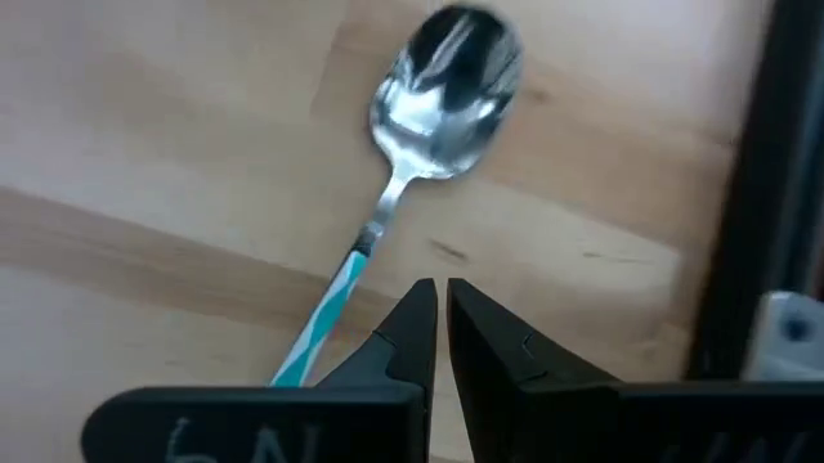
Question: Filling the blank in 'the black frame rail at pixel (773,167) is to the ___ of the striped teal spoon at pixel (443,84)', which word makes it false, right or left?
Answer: Left.

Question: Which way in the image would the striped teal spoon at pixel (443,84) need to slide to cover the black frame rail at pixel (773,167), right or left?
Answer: Right.

